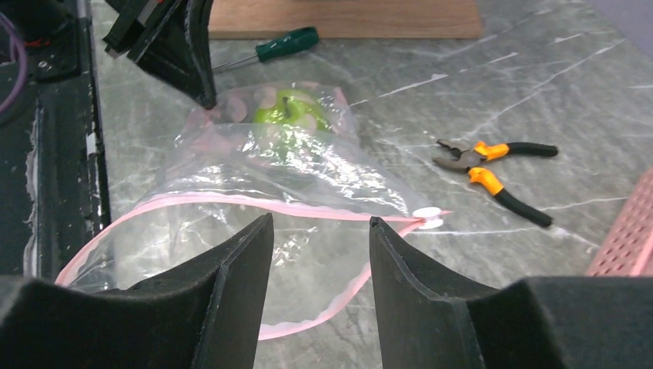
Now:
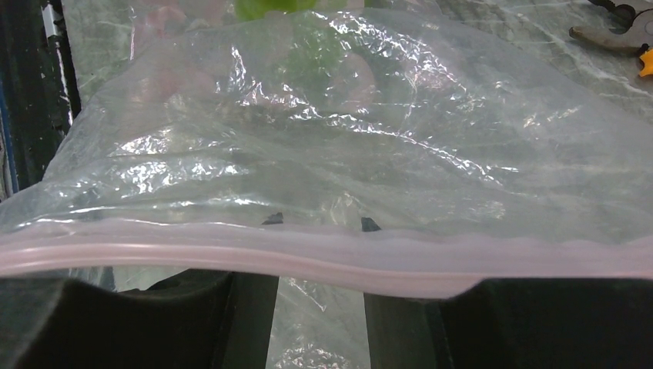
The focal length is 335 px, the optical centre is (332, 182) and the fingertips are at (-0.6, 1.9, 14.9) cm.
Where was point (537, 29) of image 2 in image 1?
[416, 158]
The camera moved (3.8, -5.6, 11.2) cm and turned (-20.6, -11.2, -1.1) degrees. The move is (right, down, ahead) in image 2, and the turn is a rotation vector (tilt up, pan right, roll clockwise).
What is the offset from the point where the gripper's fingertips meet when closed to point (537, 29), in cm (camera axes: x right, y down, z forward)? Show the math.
Match in image 1: (416, 158)
Lens distortion: small, but the shift is too small to rely on once the turn is undone
Estimated depth ≈ 21.1 cm
Right of the camera ≈ 13.1 cm
Down from the camera ≈ -9.8 cm
Offset = (right, down, depth) − fingertips = (13.1, -9.8, 21.1) − (-0.6, 1.9, 14.9) = (13.7, -11.7, 6.2) cm
Between the fingers? no
